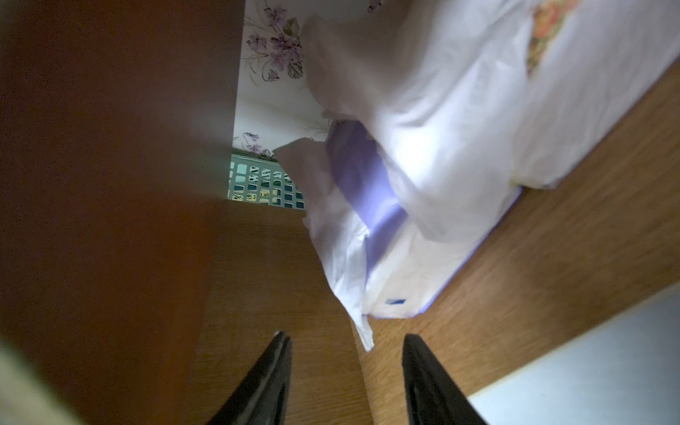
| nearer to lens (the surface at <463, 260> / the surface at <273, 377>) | surface at <273, 377> |
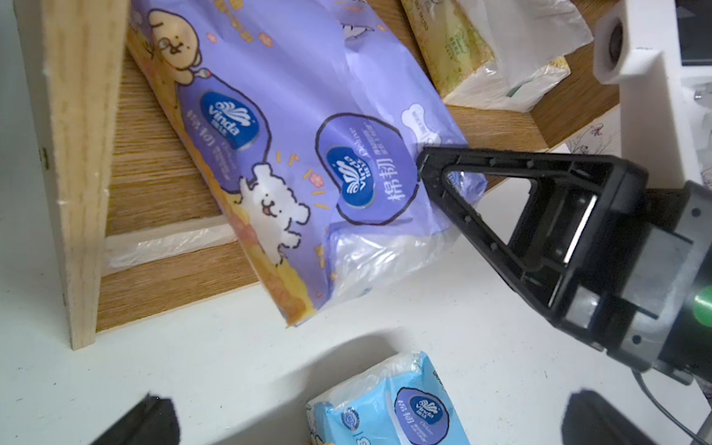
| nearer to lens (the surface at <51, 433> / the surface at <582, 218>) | surface at <582, 218> |
